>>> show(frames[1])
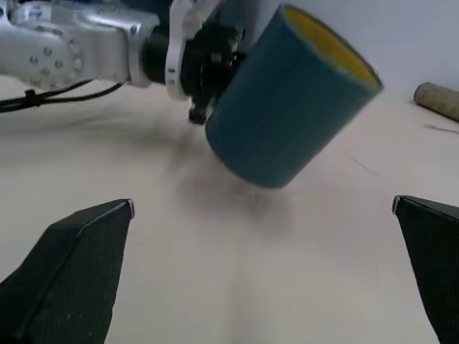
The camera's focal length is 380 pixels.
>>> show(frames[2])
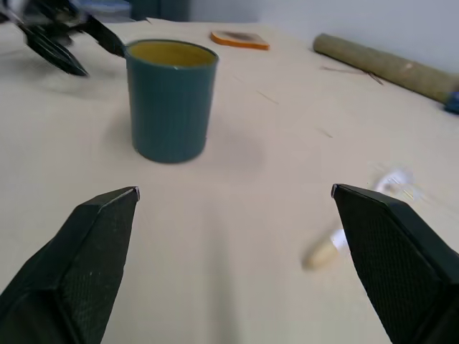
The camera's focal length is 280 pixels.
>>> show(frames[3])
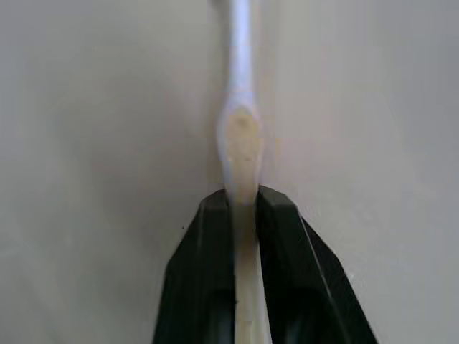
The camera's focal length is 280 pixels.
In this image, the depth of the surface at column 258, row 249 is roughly 8.8cm.
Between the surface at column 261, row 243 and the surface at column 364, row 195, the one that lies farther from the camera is the surface at column 364, row 195.
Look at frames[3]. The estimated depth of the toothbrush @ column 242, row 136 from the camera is 8.7cm.
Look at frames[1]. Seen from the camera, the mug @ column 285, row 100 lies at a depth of 22.1cm.
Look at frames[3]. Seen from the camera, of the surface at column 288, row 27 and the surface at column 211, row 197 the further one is the surface at column 288, row 27.
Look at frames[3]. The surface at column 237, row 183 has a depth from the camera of 8.6cm.
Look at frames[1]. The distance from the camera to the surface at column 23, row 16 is 28.6cm.
